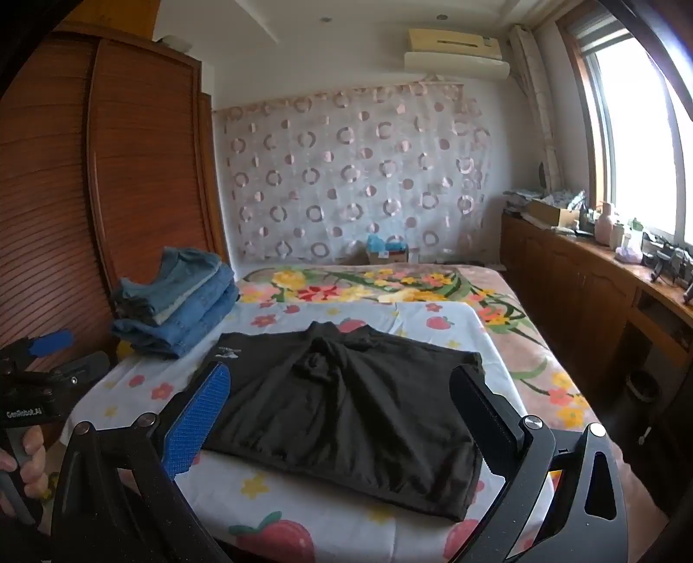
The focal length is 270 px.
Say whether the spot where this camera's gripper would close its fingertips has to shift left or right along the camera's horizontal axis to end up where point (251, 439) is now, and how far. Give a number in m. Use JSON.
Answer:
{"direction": "left", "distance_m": 0.099}

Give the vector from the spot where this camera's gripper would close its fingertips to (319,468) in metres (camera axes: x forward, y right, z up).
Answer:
(0.084, -0.020, -0.137)

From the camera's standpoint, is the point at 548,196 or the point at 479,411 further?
the point at 548,196

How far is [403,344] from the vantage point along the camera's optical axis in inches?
16.06

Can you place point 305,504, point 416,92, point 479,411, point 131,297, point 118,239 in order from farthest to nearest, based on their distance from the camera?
point 416,92 > point 118,239 > point 131,297 > point 305,504 > point 479,411

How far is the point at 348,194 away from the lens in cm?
207.3

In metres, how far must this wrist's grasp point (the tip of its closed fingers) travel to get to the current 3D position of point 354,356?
0.26

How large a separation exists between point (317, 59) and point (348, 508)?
8.453ft

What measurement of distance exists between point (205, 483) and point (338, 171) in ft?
7.01

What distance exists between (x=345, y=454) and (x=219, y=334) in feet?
1.19

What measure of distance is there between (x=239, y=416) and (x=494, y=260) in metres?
2.31

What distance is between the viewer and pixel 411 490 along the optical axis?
18.5cm

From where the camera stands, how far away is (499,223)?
1920 millimetres

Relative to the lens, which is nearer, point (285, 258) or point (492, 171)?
point (492, 171)

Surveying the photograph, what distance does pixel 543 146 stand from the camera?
1.36 meters

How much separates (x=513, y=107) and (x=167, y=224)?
2610 millimetres

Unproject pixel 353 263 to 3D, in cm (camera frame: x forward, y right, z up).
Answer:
(227.9, 11.8, 19.8)

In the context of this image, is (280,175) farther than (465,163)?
Yes

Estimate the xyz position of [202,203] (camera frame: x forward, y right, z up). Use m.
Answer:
(1.264, -0.740, 0.454)

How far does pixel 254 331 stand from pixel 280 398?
0.662 feet

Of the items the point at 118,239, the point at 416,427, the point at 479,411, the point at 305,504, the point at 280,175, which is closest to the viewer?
the point at 479,411

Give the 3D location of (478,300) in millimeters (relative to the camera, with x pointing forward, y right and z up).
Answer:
(1080, 622, -58)

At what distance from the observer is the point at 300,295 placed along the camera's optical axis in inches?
52.77

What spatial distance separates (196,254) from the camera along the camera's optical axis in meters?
0.53

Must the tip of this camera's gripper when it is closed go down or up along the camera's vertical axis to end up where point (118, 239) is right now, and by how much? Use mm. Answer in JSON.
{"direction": "up", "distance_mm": 218}

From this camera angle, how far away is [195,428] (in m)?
0.07

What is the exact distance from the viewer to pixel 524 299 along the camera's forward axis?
159.0cm
